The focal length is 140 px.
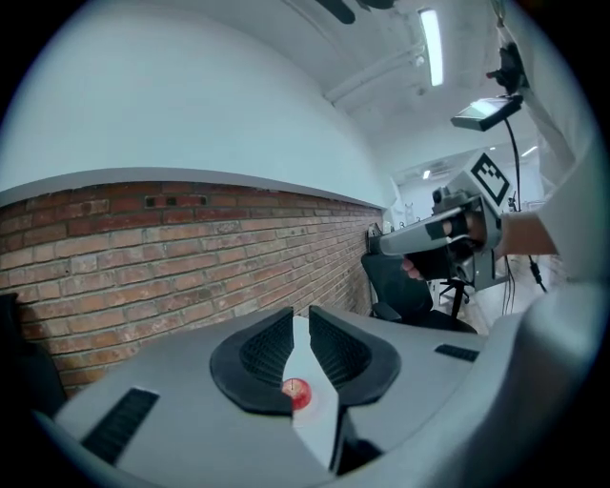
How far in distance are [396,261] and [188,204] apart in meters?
1.31

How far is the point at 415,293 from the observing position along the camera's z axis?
0.87m

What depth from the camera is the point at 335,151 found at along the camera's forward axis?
1086 mm

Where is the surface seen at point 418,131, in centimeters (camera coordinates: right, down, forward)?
(224.5, -213.7, 191.6)

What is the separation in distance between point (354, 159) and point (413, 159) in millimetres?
1851

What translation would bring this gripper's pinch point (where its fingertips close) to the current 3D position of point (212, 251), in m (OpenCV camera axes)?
(-0.340, -0.016, 0.362)

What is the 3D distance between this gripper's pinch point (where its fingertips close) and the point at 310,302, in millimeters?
761

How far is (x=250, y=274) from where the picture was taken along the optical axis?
0.57 m

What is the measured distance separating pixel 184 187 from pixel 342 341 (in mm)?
618

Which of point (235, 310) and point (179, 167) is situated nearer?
point (179, 167)

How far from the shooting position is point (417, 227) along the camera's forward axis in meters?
0.12

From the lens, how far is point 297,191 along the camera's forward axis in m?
0.77

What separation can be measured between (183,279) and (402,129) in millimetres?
3763

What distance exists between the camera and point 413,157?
7.060 ft

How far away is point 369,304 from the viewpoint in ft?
4.96

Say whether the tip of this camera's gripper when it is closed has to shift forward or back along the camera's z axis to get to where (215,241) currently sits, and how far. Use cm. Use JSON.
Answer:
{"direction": "forward", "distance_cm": 37.8}

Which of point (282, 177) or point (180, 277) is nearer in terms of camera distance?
point (180, 277)

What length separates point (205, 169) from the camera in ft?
1.19

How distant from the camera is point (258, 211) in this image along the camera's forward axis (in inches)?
25.29

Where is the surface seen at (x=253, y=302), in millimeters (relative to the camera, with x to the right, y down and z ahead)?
(-210, 259, 557)

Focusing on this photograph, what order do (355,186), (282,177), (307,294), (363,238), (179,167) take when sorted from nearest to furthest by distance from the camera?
(179,167) → (282,177) → (307,294) → (355,186) → (363,238)

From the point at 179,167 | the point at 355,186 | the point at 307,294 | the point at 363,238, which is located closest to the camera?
the point at 179,167

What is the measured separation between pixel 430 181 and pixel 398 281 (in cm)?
580.2

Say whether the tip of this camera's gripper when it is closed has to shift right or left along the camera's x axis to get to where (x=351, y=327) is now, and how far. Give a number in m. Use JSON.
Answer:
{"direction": "right", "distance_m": 0.020}

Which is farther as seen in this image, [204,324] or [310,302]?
[310,302]

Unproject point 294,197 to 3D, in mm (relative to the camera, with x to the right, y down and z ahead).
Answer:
(-49, -258, 835)

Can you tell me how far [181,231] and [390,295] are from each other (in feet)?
4.09
